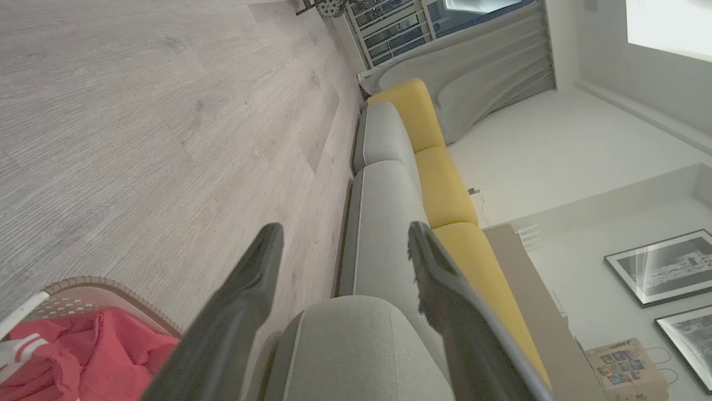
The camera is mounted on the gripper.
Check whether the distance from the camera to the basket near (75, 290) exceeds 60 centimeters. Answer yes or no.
no
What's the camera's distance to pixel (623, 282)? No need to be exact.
190 centimeters
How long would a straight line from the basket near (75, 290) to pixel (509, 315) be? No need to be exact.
157 centimeters
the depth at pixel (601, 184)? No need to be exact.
224 centimeters
